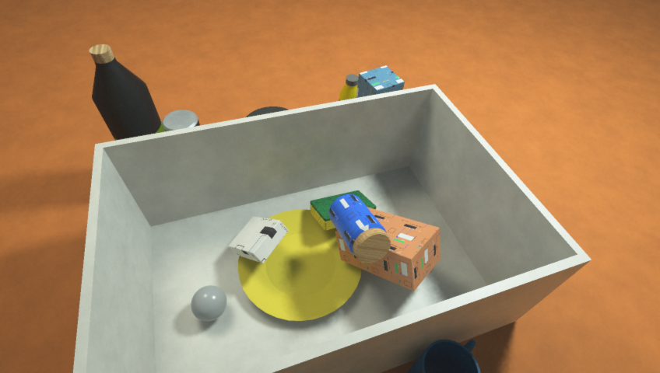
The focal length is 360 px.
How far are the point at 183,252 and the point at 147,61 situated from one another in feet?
2.33

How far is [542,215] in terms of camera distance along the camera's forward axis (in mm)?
505

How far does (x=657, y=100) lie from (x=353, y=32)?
96.3 cm

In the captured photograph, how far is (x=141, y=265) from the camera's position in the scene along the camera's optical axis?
1.971 ft

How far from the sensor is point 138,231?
0.63m

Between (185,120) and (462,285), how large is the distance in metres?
0.65

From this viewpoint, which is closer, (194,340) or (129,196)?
(194,340)

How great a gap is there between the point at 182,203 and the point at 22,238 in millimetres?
310

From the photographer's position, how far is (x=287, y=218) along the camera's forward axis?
0.72 m

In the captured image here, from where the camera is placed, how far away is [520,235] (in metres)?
0.56

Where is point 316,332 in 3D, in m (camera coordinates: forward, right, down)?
(0.598, -0.023, 0.244)

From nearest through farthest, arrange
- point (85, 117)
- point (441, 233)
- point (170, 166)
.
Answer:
point (170, 166) → point (441, 233) → point (85, 117)

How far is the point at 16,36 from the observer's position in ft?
3.79

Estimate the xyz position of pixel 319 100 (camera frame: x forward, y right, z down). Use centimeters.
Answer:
(100.9, -2.9, -24.1)

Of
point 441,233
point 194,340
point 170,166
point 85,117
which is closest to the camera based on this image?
point 194,340

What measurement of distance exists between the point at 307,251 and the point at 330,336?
163 millimetres

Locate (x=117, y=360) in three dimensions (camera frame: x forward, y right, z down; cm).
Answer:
(42.7, -25.3, 20.7)

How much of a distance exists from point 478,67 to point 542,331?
2.756 feet

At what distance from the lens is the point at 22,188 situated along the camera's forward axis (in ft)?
2.52

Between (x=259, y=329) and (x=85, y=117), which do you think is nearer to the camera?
(x=259, y=329)

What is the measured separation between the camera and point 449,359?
21.19 inches

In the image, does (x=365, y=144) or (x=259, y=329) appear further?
(x=365, y=144)

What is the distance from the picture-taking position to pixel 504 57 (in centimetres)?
120.4
